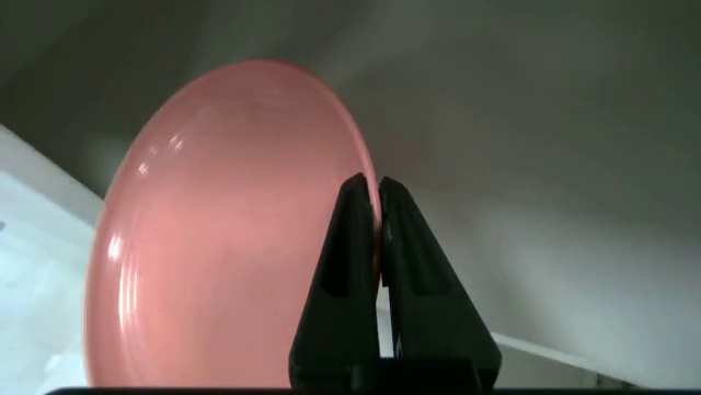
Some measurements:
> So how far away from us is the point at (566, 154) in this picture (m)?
0.203 m
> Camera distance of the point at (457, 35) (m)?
0.274 m
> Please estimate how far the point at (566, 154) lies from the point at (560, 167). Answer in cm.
1.0 cm
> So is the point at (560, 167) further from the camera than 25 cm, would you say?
No
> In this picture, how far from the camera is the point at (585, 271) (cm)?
17.2 cm
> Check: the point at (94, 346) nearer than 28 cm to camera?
Yes
